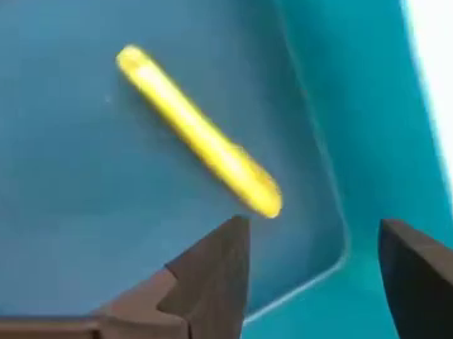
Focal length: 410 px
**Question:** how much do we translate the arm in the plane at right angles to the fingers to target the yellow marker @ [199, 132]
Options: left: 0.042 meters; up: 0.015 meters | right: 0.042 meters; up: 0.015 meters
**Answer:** left: 0.042 meters; up: 0.015 meters

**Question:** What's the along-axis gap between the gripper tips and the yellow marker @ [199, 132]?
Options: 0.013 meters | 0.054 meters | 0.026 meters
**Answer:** 0.054 meters

